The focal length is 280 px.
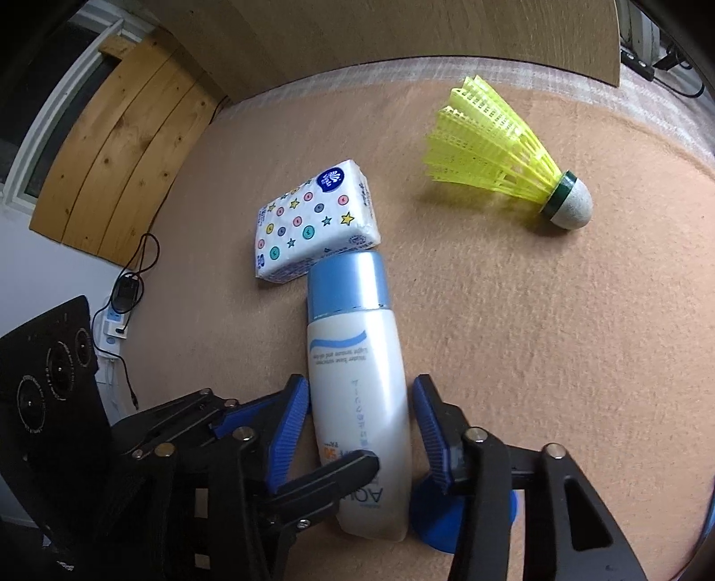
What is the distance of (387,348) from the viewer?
0.380 feet

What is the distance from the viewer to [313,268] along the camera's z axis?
133mm

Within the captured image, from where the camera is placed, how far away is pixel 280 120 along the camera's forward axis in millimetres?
245

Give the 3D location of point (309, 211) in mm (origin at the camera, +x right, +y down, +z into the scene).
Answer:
(-26, -54, 141)

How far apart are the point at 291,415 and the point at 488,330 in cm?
8.9

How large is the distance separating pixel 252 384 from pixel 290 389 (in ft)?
0.279

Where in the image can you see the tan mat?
(536, 357)

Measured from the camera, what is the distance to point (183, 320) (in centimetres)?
24.6

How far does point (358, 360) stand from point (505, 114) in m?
0.124

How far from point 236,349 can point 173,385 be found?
126 millimetres

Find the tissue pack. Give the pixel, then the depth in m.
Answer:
(312, 224), 0.139 m

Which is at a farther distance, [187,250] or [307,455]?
[187,250]

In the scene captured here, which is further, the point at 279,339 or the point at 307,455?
the point at 279,339

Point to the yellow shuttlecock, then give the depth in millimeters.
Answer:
(500,148), 85 millimeters

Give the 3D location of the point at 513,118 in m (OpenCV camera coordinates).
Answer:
(0.067, -0.083, 0.084)

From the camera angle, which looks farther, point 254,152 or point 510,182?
point 254,152

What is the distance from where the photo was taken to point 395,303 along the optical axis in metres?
0.137

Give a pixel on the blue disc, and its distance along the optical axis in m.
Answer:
(428, 523), 0.091 m

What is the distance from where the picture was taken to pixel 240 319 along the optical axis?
194 millimetres

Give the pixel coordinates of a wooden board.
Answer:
(357, 35)

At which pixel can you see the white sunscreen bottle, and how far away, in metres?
(357,402), 0.108 metres

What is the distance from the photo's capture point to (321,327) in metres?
0.120

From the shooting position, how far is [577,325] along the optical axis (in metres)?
0.092
